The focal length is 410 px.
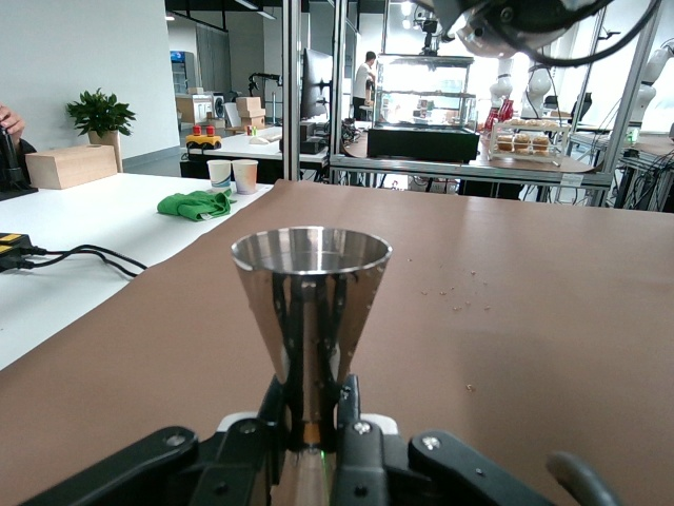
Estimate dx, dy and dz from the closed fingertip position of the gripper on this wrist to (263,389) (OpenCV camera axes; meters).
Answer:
(-0.066, 0.069, 0.241)

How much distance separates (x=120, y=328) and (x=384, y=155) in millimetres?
1501

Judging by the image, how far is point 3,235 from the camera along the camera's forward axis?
71.6 cm

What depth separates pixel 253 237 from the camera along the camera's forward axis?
0.134 meters

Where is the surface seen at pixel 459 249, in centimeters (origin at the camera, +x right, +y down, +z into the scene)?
(23.3, -1.6, 79.5)

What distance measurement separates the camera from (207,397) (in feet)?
1.278

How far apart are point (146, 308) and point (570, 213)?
1044 mm

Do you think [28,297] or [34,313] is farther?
[28,297]

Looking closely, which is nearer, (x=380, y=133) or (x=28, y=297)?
(x=28, y=297)

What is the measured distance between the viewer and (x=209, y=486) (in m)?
0.087

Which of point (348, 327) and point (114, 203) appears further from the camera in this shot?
point (114, 203)

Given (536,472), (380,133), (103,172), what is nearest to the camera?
(536,472)

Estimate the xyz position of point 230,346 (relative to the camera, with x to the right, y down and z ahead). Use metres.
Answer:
(-0.127, 0.102, 0.469)

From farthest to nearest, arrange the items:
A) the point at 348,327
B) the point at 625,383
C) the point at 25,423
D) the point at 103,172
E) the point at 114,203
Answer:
the point at 103,172
the point at 114,203
the point at 625,383
the point at 25,423
the point at 348,327

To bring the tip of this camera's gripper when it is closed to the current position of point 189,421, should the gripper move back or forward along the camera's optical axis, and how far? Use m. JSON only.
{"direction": "forward", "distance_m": 0.197}

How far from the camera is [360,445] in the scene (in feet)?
0.360

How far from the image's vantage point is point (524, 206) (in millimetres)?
1139

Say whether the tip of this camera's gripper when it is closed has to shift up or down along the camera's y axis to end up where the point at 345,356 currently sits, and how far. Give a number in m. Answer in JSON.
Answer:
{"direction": "up", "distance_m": 0.032}

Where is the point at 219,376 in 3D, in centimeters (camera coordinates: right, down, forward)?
(-12.4, 12.3, 41.9)

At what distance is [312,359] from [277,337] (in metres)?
0.012

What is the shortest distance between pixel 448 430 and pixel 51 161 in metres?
1.220

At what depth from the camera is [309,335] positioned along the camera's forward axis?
0.115 meters

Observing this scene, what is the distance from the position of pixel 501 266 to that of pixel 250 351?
483 millimetres

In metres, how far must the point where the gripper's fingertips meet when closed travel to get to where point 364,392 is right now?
0.255

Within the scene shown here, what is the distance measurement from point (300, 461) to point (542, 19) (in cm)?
32.6

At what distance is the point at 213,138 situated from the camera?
1.890 meters

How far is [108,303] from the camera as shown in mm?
547
